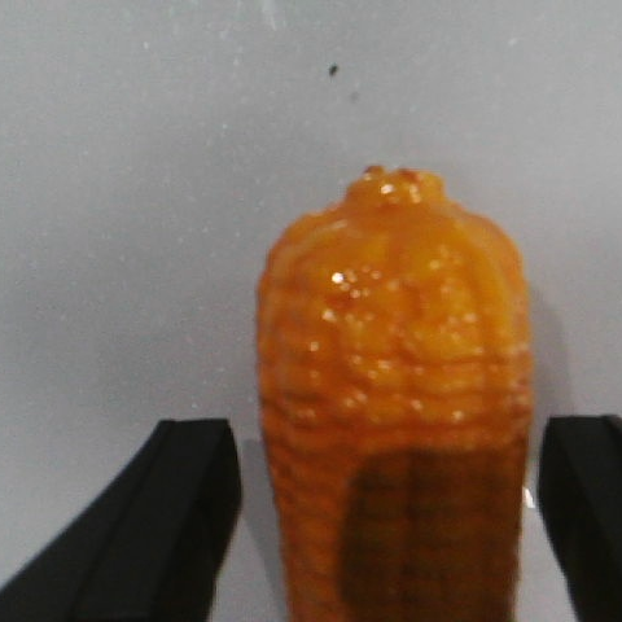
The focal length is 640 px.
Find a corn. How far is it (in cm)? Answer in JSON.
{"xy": [394, 353], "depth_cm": 8.8}
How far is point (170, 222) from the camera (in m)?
0.136
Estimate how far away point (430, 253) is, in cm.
9.0
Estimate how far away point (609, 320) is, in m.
0.129
